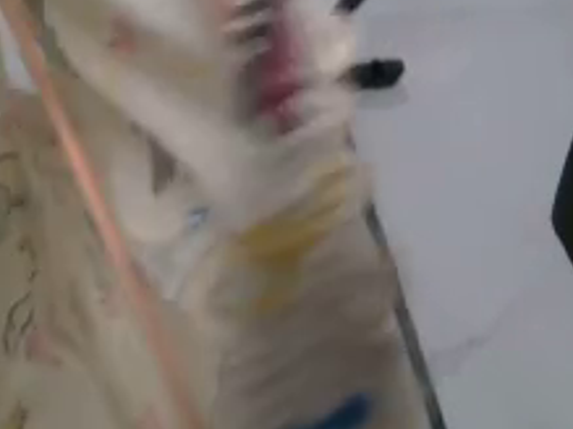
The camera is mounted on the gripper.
I need to know: is the point at [511, 11] nearer the camera than the point at [474, 349] is?
1) Yes
2) No

2

Report the point-to-point distance between the point at [464, 304] and the point at [482, 268].
1) 0.07 m
2) 0.04 m

1

Work out how far the point at [446, 200] is from the camera's viewpoint.
1) 0.63 m
2) 1.32 m

2

2.3 m — is the point at [545, 289] closer than that to the camera?
1) Yes
2) No

1

What's the depth to the point at [498, 273]?
1) 2.88 m
2) 0.60 m
3) 1.31 m
4) 0.27 m

3

Estimate how far the point at [545, 289] lies from the point at [446, 200] in the physical scene.
1) 0.38 m
2) 0.74 m
3) 0.20 m

3

